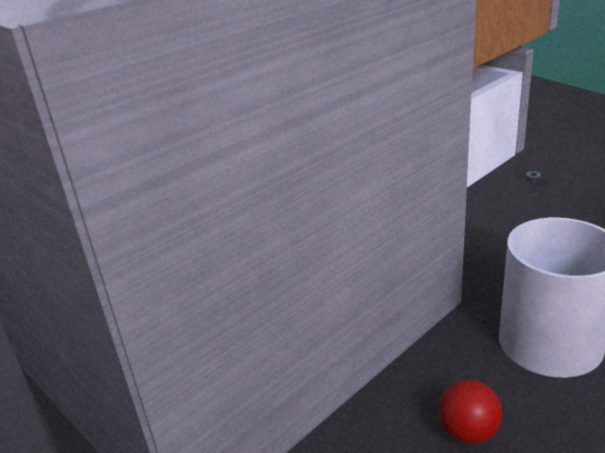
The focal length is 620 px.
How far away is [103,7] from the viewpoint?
9.92 inches

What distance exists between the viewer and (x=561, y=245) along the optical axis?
1.659 ft

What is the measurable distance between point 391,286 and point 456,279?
9.9 centimetres

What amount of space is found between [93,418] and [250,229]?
18.4cm

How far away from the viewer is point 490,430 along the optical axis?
41.2 centimetres

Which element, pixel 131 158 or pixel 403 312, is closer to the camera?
pixel 131 158

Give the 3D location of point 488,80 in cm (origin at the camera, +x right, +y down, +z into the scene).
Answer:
(16.5, -13.0, 54.9)

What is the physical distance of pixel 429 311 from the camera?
0.528m

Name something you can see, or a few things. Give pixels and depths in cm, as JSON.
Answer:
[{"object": "ball", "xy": [470, 411], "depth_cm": 41.0}]

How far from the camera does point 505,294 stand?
487mm

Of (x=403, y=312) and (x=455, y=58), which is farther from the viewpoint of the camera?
(x=403, y=312)

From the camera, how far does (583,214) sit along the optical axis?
0.673 m

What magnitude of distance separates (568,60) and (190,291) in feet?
2.925

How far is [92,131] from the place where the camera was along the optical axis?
264mm

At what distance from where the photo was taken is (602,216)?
2.187ft

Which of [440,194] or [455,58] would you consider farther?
[440,194]

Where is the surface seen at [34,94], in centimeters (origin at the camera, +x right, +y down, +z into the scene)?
(-10.3, -5.1, 24.6)

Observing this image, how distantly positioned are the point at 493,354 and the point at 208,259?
28.3 cm
